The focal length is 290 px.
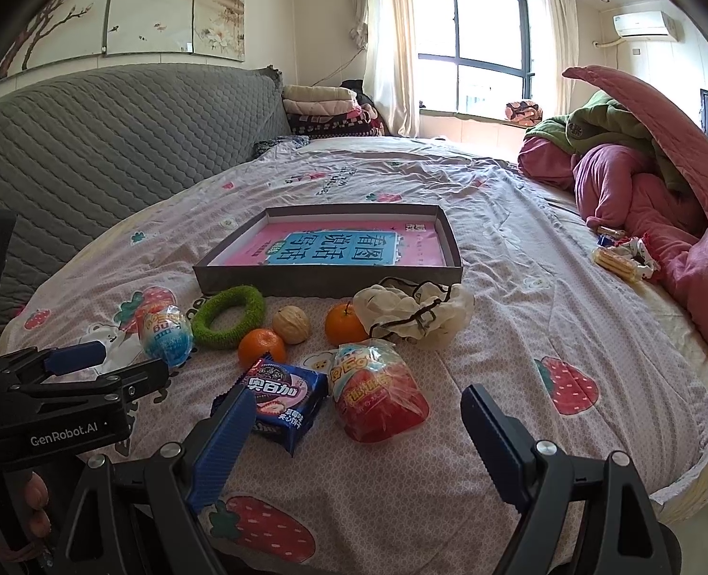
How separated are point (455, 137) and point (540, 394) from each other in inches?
119.08

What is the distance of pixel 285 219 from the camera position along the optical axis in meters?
0.50

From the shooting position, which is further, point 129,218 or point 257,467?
point 129,218

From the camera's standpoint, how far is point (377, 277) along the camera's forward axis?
11.12 inches

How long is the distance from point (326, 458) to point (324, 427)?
2.2 cm

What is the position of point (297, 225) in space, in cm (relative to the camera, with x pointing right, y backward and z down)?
(-9.6, -48.9, -10.7)

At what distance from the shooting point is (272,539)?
0.12 metres

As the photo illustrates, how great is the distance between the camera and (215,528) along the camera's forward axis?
0.12 m

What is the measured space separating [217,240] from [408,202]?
1.242 feet

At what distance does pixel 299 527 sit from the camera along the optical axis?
12.7cm

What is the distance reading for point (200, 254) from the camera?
0.43 meters

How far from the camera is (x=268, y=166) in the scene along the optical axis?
2.997 feet

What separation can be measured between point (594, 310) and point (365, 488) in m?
0.32

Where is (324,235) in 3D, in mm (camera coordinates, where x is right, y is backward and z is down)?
(-45, -437, -79)

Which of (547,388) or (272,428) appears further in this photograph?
(547,388)

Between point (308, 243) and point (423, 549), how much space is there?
38.3cm

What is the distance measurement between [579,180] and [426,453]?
2.563 ft

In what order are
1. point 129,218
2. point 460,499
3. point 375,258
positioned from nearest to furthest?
point 460,499 → point 375,258 → point 129,218

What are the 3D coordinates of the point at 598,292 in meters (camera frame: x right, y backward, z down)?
(0.301, -0.268, 0.000)

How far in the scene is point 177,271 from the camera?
38.7cm

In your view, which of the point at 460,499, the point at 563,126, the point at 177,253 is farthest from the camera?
the point at 563,126

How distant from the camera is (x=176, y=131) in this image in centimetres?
84.7

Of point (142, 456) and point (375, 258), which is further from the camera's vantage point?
point (375, 258)
